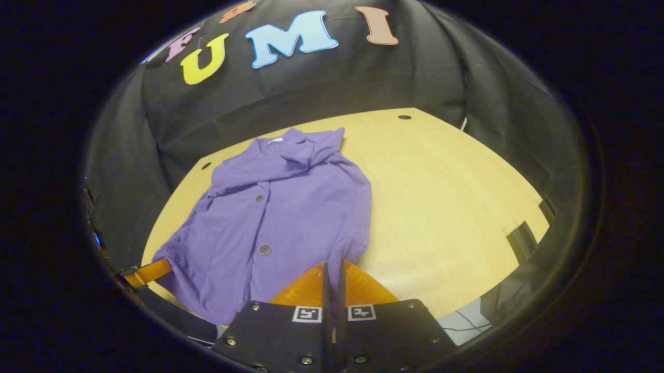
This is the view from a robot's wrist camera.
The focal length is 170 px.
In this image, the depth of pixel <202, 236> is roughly 10.2 in.
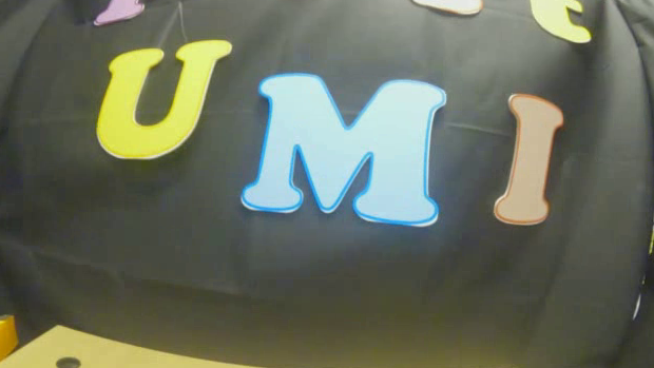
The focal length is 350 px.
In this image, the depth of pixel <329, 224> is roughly 23.5 in.
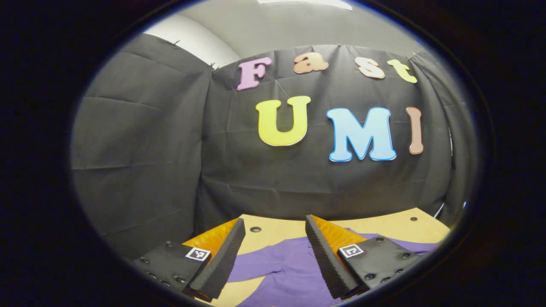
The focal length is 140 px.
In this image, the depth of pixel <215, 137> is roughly 42.1 in.
